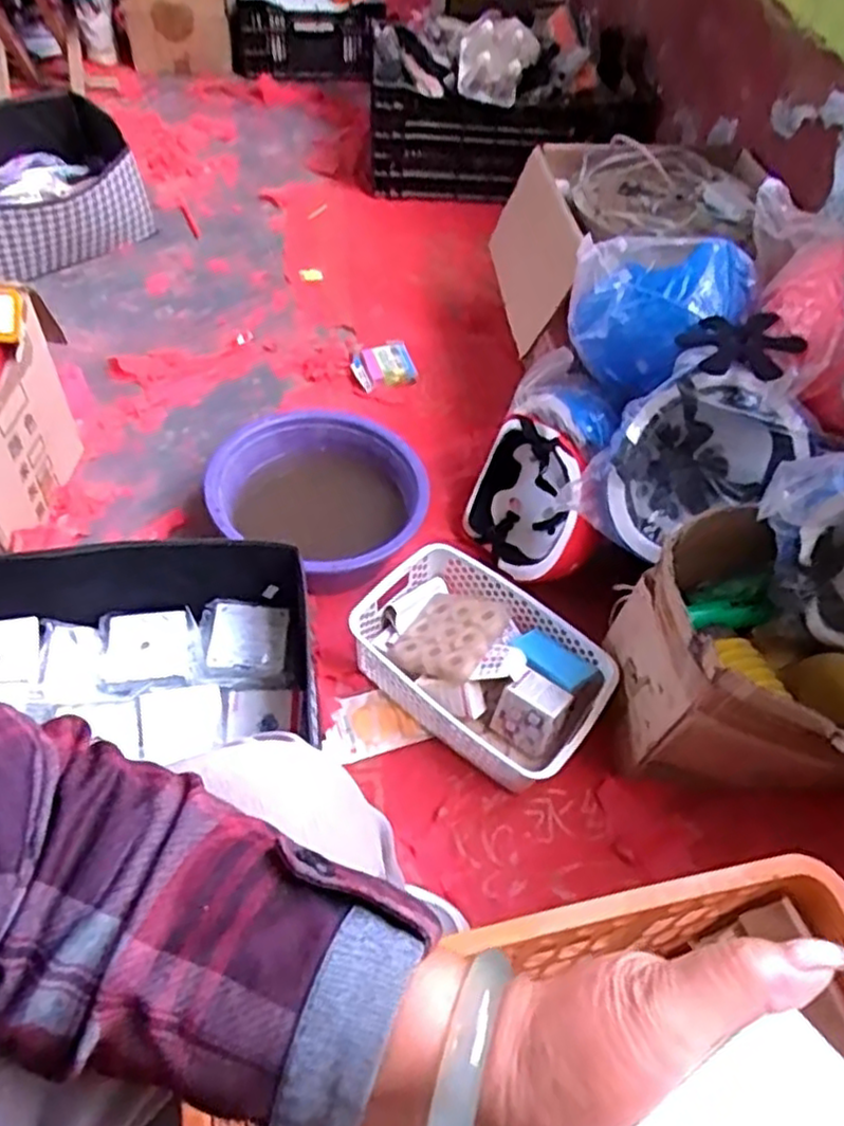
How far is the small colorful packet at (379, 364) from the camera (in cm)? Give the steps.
Opposite edges: (352, 375), (412, 360)
True span ≈ 10.8 cm
Apparent span = √((412 - 352)² + (375 - 360)²) = 62 px
Focal length ≈ 740 px
Distance from the camera = focal length × true span / apparent span = 740 × 10.8 / 62 = 128.9 cm
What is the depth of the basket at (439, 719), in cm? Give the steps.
Opposite edges: (375, 586), (582, 741)
True span ≈ 31.6 cm
Apparent span = √((582 - 375)² + (741 - 586)²) = 259 px
Distance from the camera = focal length × true span / apparent span = 740 × 31.6 / 259 = 90.3 cm
